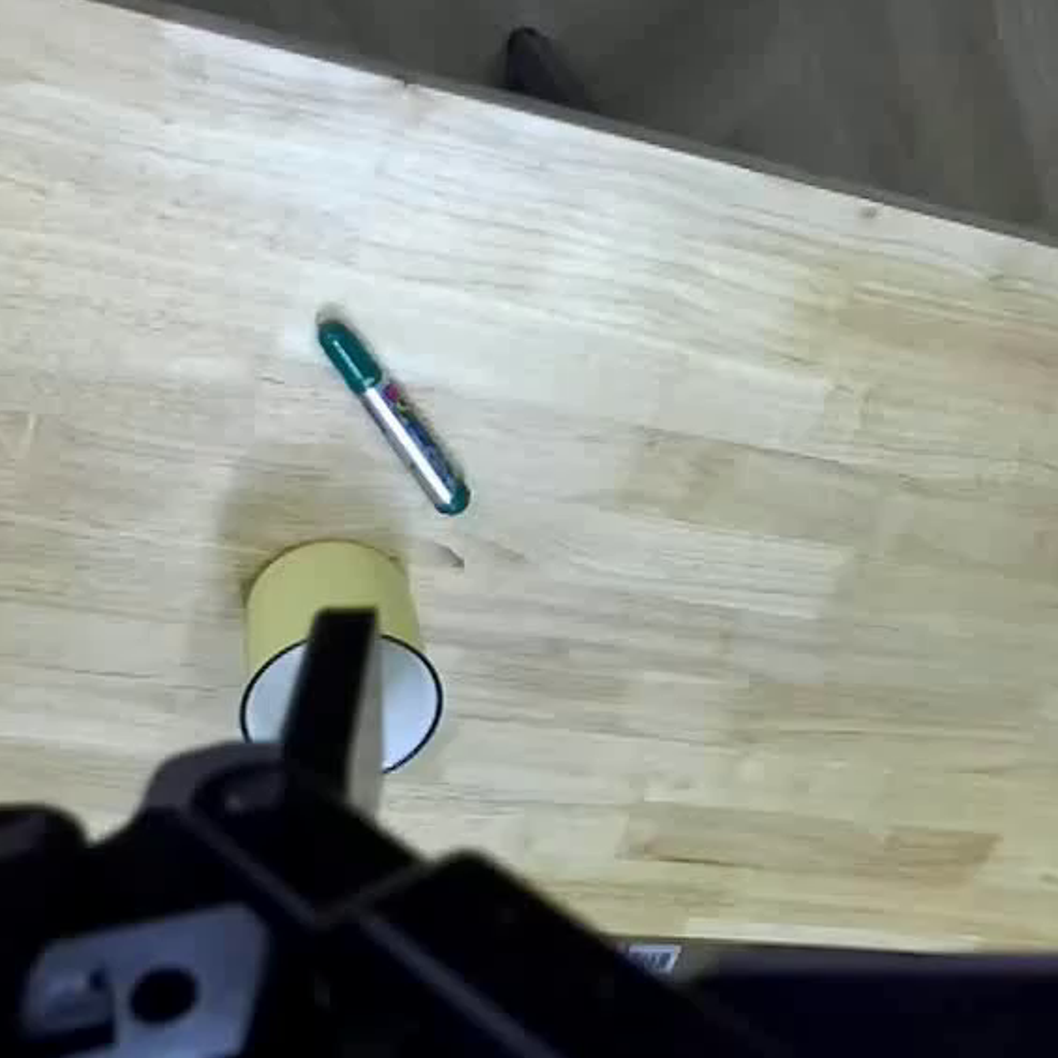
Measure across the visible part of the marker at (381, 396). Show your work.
True size ≈ 12.1 cm
Edge pixels: (323, 315), (463, 510)
Size in pixels = √((463 − 323)² + (510 − 315)²) = 240 px
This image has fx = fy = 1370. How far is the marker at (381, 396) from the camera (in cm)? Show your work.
Distance = focal length × true size ÷ size in pixels = 1370 × 12.1 ÷ 240 = 69.1 cm
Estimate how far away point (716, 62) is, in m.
1.324
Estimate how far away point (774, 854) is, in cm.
90.1
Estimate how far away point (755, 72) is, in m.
1.338
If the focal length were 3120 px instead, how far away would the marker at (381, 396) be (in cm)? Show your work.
Distance = focal length × true size ÷ size in pixels = 3120 × 12.1 ÷ 240 = 157.3 cm
